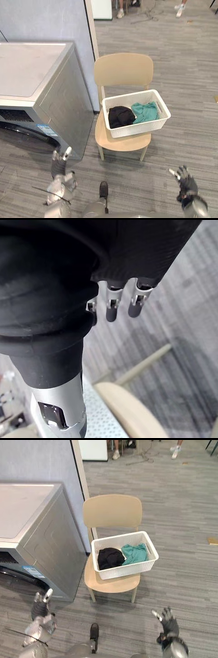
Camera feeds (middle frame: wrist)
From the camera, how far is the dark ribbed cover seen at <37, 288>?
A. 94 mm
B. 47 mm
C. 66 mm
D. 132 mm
B
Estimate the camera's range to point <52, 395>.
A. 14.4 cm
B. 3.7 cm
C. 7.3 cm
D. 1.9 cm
C
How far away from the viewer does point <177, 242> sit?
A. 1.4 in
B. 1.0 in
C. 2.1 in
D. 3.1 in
D
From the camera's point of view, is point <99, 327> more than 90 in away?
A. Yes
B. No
B
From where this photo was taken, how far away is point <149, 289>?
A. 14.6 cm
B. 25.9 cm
A
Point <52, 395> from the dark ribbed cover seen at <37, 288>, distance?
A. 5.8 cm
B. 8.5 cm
A
